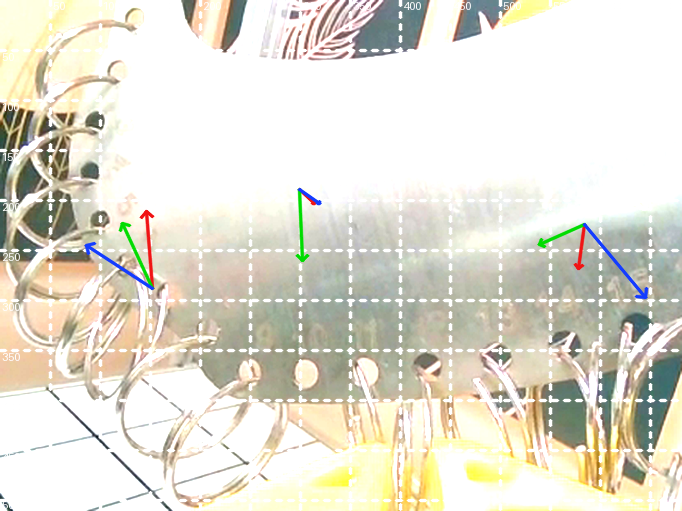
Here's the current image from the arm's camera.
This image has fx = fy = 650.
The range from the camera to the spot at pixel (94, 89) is 117 mm.
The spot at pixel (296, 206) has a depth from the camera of 102 mm.
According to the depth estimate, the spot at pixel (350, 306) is 100 mm from the camera.
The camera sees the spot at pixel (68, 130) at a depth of 116 mm.
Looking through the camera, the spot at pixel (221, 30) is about 805 mm away.
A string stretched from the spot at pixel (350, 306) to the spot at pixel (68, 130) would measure 59 mm.
